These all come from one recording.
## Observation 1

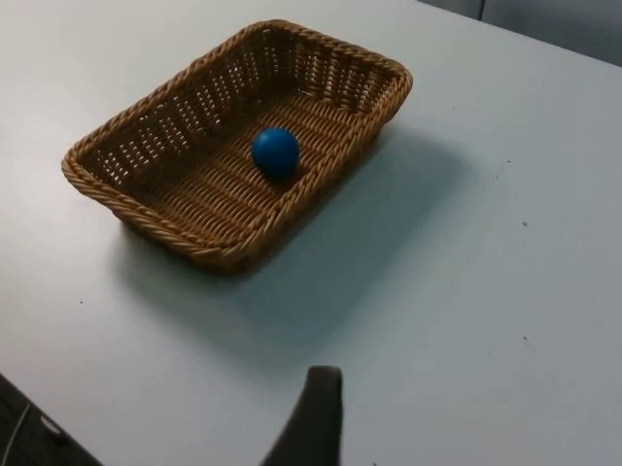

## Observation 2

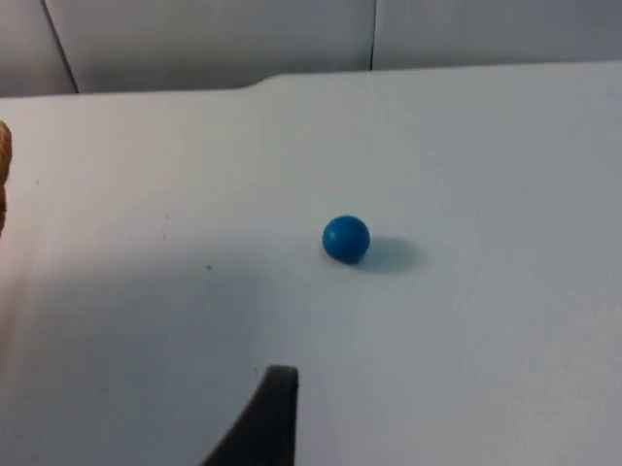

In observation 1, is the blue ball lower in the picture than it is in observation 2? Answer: no
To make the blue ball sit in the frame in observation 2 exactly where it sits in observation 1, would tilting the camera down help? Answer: yes
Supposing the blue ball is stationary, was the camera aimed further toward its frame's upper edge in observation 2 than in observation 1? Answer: yes
